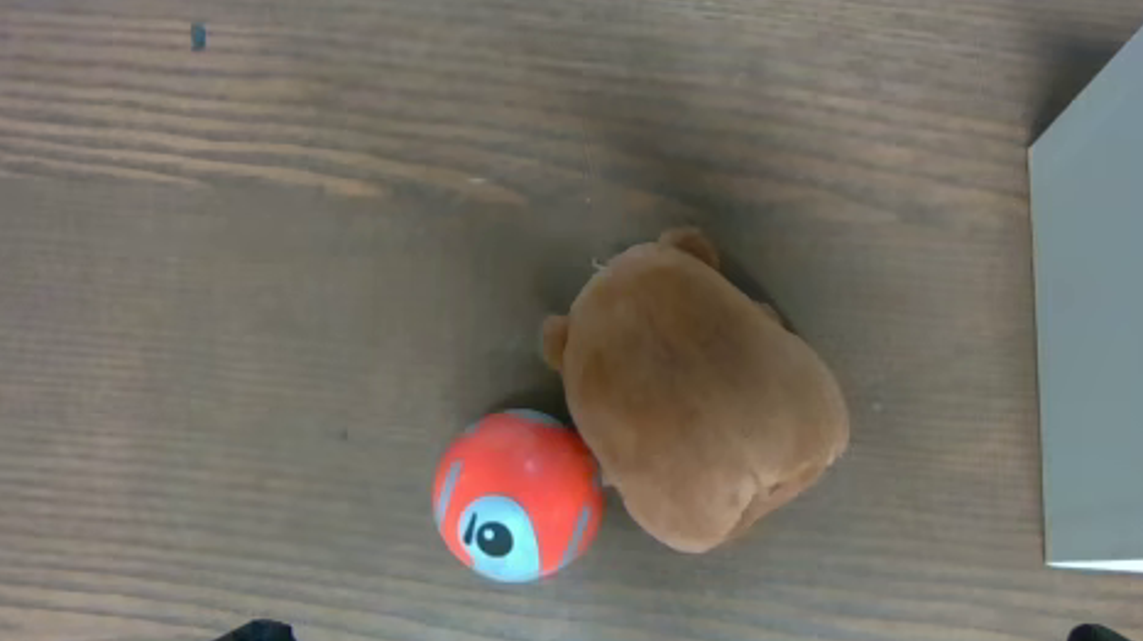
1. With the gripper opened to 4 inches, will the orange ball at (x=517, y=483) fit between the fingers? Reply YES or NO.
YES.
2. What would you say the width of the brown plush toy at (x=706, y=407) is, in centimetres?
Approx. 7.4 centimetres.
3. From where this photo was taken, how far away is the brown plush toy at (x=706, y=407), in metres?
Approx. 0.237 metres.
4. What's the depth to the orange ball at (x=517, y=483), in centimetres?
Approx. 25.6 centimetres.
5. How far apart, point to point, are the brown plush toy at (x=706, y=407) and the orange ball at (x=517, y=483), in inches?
Approx. 2.7 inches.
